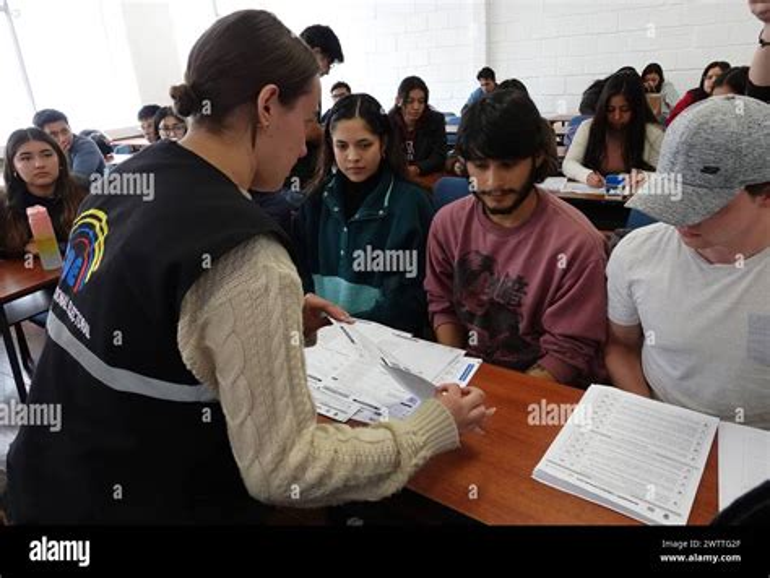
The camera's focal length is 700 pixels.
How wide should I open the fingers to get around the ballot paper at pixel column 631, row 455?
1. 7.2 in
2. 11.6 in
1.
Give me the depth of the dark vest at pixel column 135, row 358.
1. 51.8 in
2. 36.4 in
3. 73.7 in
2.
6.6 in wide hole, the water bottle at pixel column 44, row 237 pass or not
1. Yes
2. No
1.
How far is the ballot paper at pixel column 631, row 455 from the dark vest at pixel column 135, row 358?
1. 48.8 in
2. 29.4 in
2.
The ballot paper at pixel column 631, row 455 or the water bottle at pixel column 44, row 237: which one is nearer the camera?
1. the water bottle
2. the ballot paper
2.
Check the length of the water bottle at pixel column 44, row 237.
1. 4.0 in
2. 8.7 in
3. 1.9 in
2.
